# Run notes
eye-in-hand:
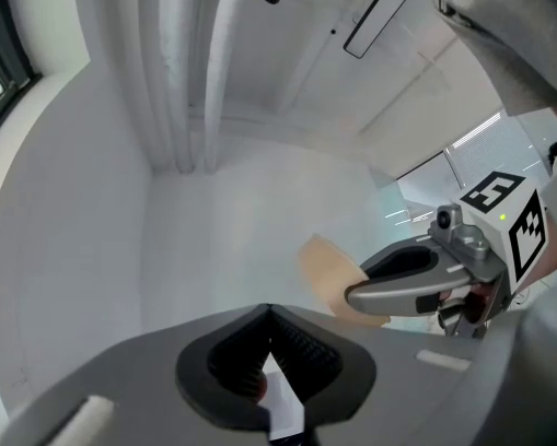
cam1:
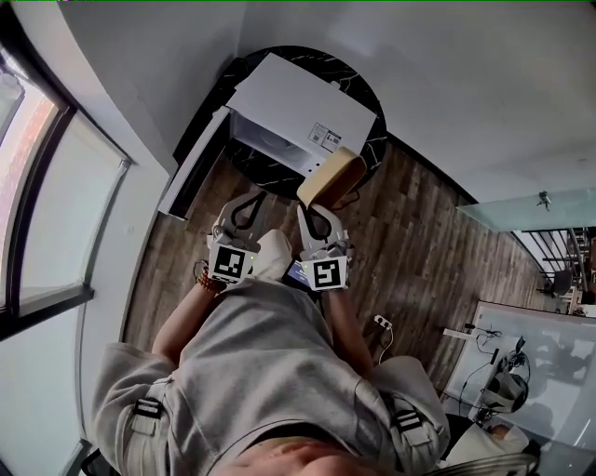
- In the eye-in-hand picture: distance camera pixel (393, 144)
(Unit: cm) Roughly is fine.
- About 229 cm
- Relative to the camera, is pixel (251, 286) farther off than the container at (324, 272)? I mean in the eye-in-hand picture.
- Yes
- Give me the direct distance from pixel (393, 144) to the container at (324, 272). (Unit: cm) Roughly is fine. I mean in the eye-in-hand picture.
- About 311 cm
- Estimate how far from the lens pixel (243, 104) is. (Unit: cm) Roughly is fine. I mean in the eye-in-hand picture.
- About 197 cm
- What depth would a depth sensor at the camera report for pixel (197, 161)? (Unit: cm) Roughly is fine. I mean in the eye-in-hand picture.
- About 132 cm
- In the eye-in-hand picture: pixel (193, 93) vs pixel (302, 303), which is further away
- Pixel (193, 93)
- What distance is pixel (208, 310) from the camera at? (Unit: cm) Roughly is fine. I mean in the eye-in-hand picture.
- About 99 cm
